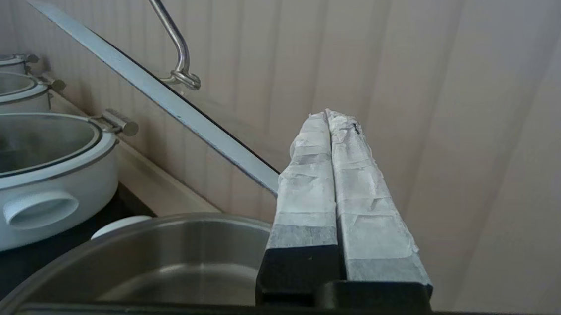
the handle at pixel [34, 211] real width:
1.9 inches.
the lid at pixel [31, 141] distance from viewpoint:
25.4 inches.
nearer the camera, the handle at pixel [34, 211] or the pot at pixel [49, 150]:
The handle.
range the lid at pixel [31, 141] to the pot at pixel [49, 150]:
1.6 inches.
